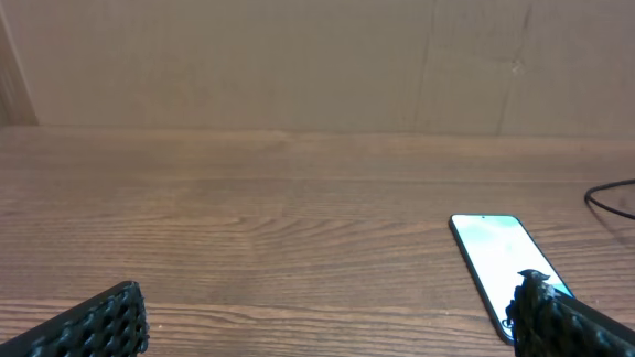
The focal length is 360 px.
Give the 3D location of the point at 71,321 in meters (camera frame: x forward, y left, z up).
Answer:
(0.067, 0.046, -0.027)

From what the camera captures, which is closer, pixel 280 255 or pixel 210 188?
pixel 280 255

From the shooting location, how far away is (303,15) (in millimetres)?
540

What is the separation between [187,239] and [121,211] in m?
0.105

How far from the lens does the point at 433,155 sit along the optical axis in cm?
54.3

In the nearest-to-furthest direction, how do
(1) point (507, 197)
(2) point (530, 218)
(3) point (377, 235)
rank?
(3) point (377, 235), (2) point (530, 218), (1) point (507, 197)

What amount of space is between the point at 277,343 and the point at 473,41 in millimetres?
516

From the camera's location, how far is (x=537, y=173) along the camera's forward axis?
0.502 metres

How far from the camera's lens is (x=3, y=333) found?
0.910ft

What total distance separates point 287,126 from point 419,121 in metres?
0.229

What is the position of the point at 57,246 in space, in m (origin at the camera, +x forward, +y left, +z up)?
(0.363, 0.264, -0.069)

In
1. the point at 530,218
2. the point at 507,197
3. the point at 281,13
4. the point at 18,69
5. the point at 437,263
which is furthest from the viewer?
the point at 18,69

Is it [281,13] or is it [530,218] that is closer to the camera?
[530,218]

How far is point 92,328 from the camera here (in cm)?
7.0

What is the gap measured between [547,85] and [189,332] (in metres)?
0.627

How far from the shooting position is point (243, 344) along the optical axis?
0.890 feet

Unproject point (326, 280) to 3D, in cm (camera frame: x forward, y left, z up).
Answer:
(32.7, -0.8, -9.3)

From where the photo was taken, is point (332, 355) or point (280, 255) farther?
point (280, 255)

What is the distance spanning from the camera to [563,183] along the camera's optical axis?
1.570 feet

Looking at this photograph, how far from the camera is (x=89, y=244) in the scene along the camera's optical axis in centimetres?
36.6

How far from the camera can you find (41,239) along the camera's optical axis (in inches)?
14.61

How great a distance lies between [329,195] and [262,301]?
174mm

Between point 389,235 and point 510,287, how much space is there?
0.121 meters
